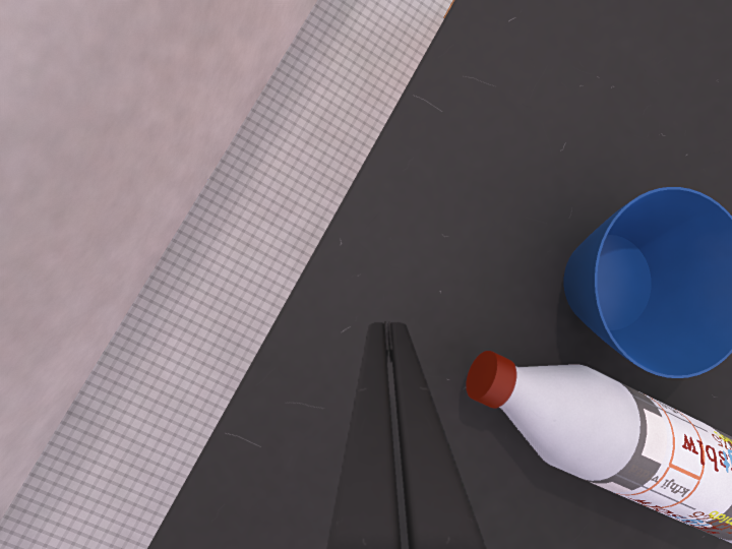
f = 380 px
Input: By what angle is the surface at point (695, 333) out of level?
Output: 68°.
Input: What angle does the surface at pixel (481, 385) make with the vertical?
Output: 0°.
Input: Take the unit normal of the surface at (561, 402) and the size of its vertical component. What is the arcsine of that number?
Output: 62°.
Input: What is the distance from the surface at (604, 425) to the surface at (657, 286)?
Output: 13.0 centimetres.
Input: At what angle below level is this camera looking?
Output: 80°.
